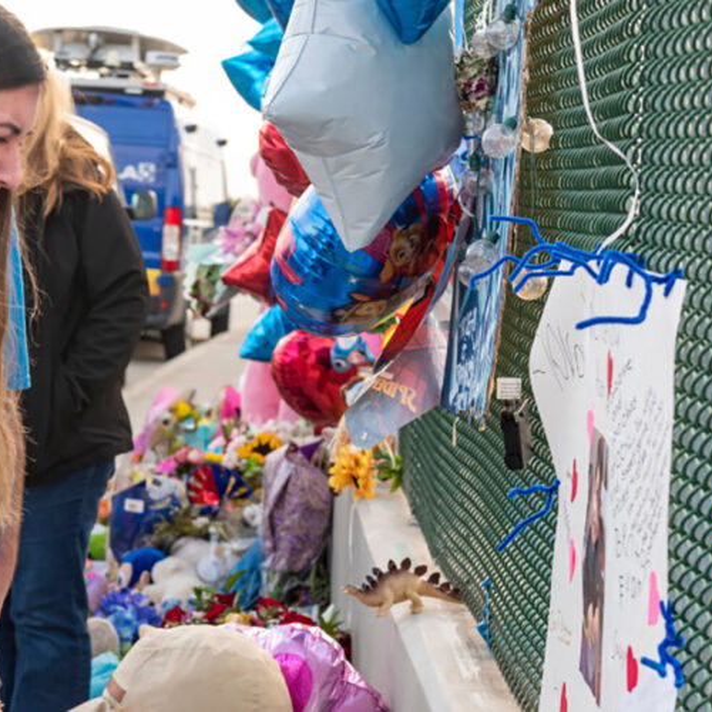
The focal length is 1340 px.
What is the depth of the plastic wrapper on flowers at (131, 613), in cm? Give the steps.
Edge pixels: (101, 598), (137, 638)
True size ≈ 18.8 cm
Size in pixels = √((137 − 101)² + (638 − 598)²) = 54 px
Depth = focal length × true size ÷ size in pixels = 1340 × 18.8 ÷ 54 = 466.5 cm
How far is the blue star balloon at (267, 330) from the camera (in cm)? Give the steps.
Edge pixels: (281, 308), (242, 359)
True size ≈ 23.9 cm
Size in pixels = √((281 − 242)² + (359 − 308)²) = 64 px
Depth = focal length × true size ÷ size in pixels = 1340 × 23.9 ÷ 64 = 500.4 cm
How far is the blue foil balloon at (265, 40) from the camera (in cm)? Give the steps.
Edge pixels: (279, 23), (255, 50)
True size ≈ 9.4 cm
Size in pixels = √((279 − 255)² + (50 − 23)²) = 36 px
Depth = focal length × true size ÷ size in pixels = 1340 × 9.4 ÷ 36 = 349.9 cm
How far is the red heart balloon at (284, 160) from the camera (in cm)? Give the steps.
Edge pixels: (259, 129), (303, 192)
True size ≈ 17.0 cm
Size in pixels = √((303 − 259)² + (192 − 129)²) = 77 px
Depth = focal length × true size ÷ size in pixels = 1340 × 17.0 ÷ 77 = 295.8 cm
